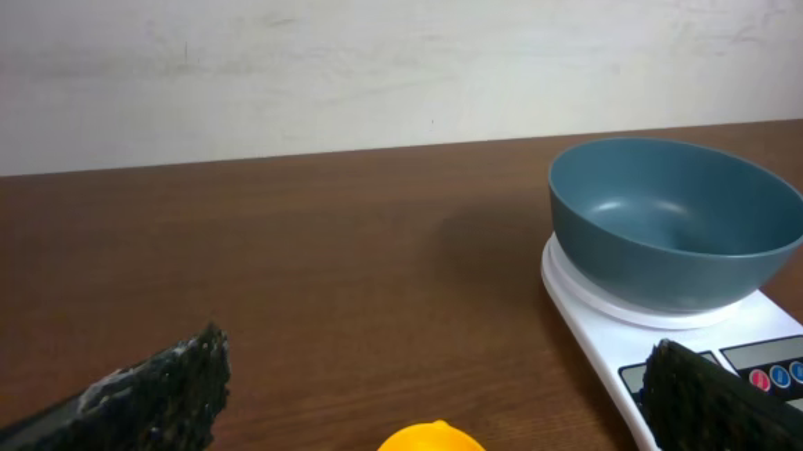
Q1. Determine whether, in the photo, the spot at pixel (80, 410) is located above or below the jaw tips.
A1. In the photo, the spot at pixel (80, 410) is below the jaw tips.

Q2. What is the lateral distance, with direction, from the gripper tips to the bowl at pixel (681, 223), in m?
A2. Around 0.199 m to the right.

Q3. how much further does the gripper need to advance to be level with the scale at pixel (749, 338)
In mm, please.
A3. About 157 mm, forward only.

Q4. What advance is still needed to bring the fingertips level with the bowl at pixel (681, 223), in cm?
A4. About 25.7 cm along the axis.

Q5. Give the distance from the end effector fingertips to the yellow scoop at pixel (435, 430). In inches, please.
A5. 6.2 in away.

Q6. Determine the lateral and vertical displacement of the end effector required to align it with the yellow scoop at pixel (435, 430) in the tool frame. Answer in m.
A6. Shift 0.003 m to the left and 0.133 m down.

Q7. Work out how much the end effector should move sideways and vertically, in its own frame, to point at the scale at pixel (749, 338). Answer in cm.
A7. To center the scale at pixel (749, 338) on the tool axis, the gripper moves 20.5 cm to the right and 14.0 cm down.

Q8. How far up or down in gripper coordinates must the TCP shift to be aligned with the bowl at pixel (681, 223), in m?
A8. In the tool frame, the vertical correction needed to align with the bowl at pixel (681, 223) is 0.108 m down.

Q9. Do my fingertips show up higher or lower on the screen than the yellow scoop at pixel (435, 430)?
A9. In the image, the fingertips appear higher than the yellow scoop at pixel (435, 430).

